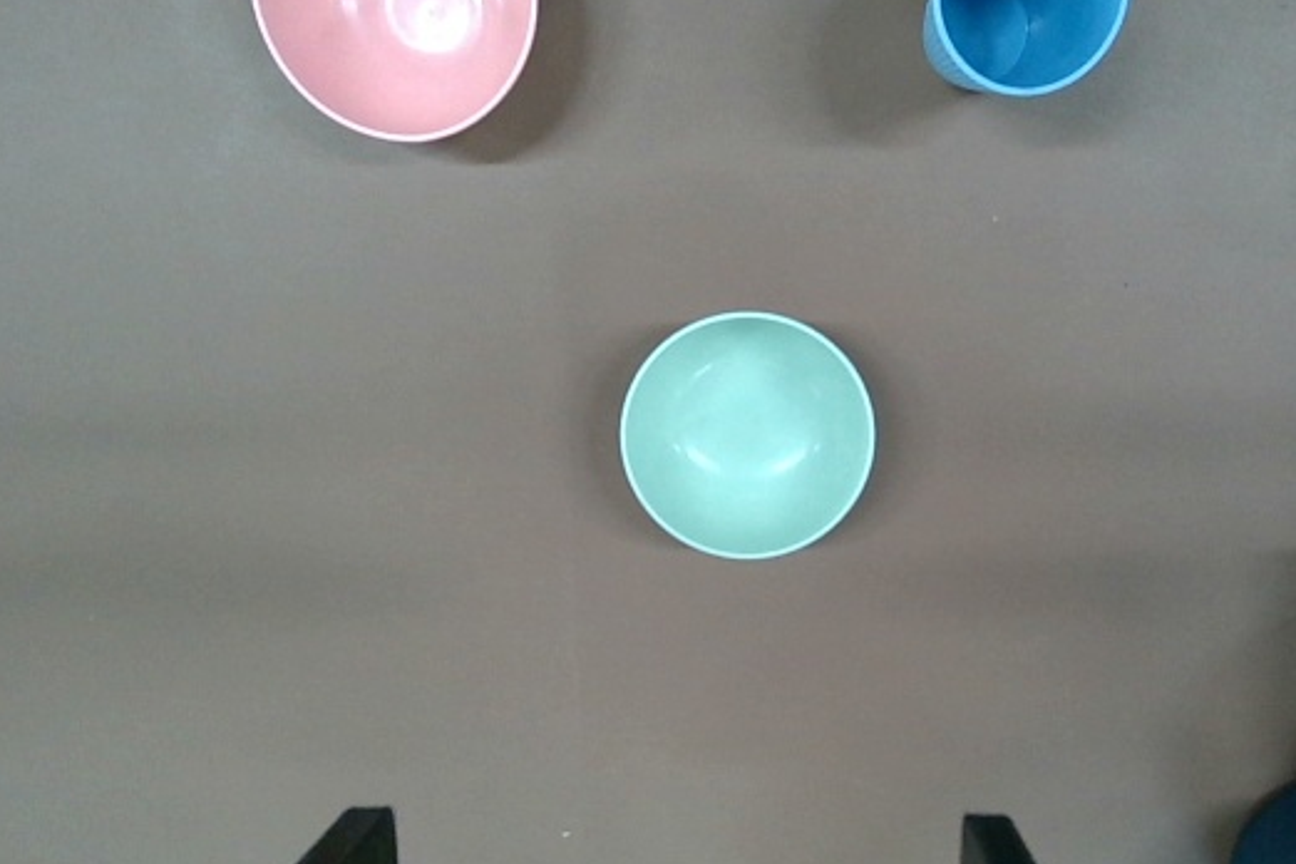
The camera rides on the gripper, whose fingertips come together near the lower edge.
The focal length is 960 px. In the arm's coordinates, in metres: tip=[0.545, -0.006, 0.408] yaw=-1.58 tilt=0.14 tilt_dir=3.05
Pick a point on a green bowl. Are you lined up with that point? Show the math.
Green bowl: at (748, 433)
Spot straight below the gripper: (733, 406)
Offset right in the picture ≈ 0.009 m
Offset up in the picture ≈ -0.017 m
Picture right, in the arm's axes = (cos(yaw), sin(yaw)) = (cos(-1.58), sin(-1.58)) = (-0.009, -1.000)
Picture up, in the arm's axes = (-sin(yaw), cos(yaw)) = (1.000, -0.009)
Move = offset right · picture right + offset up · picture up = 0.009 · (-0.009, -1.000) + (-0.017) · (1.000, -0.009) = (-0.017, -0.009) m
Goal = tip + move = (0.545, -0.006) + (-0.017, -0.009) = (0.528, -0.015) m
Length of the move = √((-0.017)² + (-0.009)²) = 0.019 m
Lined up (within 0.02 m)? 0.019 < 0.02, so yes
